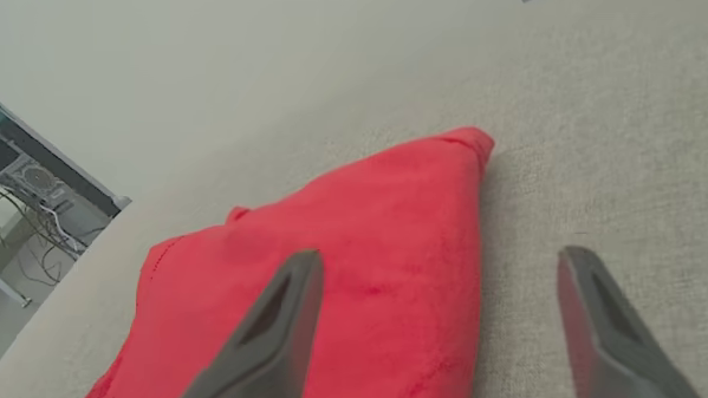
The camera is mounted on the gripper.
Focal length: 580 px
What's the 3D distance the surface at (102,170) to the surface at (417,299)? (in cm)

104.5

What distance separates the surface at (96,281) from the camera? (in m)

0.557

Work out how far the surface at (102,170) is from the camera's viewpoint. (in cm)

111.4

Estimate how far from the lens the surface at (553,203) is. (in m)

0.221

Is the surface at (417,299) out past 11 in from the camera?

No

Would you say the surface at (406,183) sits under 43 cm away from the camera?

Yes

